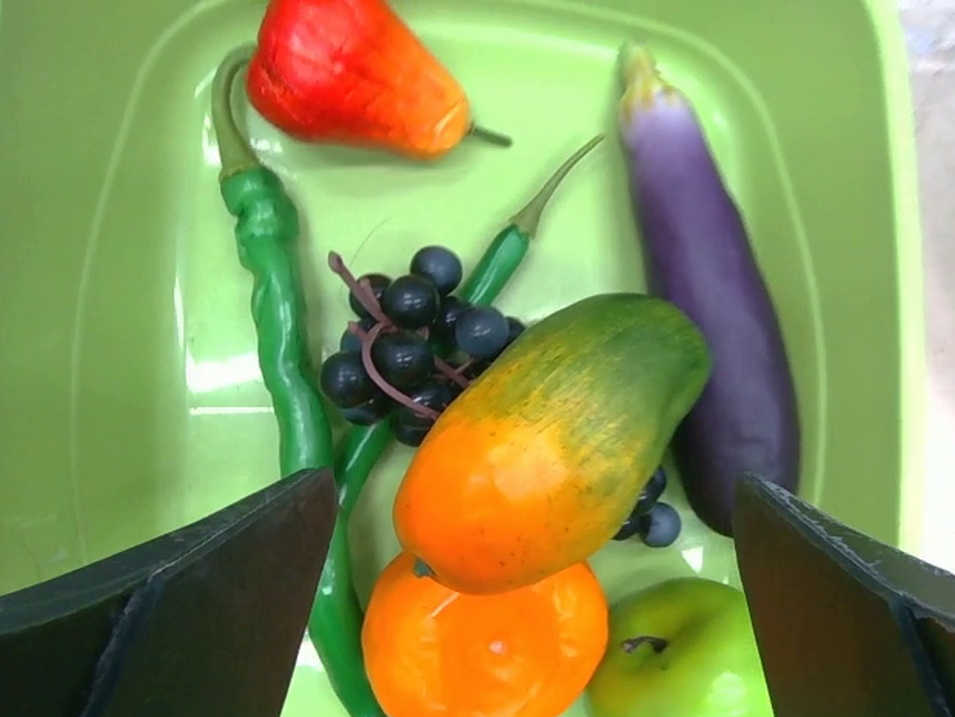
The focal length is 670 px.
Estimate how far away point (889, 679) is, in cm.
7.7
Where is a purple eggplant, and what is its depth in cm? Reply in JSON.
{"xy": [712, 309], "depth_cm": 24.8}
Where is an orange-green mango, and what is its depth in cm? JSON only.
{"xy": [550, 440], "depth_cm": 17.9}
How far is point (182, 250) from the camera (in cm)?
24.6
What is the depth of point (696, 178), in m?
0.254
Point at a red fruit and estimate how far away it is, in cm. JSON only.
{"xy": [350, 77], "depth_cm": 21.5}
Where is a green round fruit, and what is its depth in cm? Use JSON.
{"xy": [681, 671], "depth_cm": 22.2}
